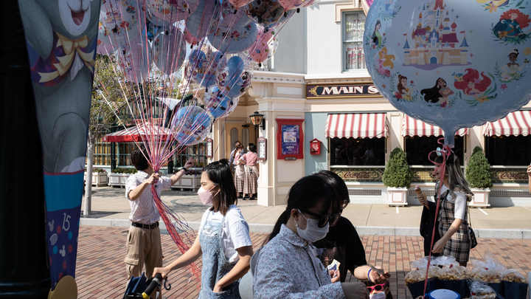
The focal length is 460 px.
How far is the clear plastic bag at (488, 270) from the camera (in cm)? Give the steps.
Opposite edges: (470, 268), (505, 268)
Actual size ~ 28.0 cm
Size in pixels = 505 - 470 = 35 px
Depth = focal length * actual size / size in pixels = 460 * 28.0 / 35 = 368.0 cm
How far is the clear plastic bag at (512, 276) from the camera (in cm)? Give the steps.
Opposite edges: (501, 276), (526, 278)
Actual size ~ 19.7 cm
Size in pixels = sqrt((526 - 501)**2 + (278 - 276)**2) = 25 px
Depth = focal length * actual size / size in pixels = 460 * 19.7 / 25 = 362.5 cm
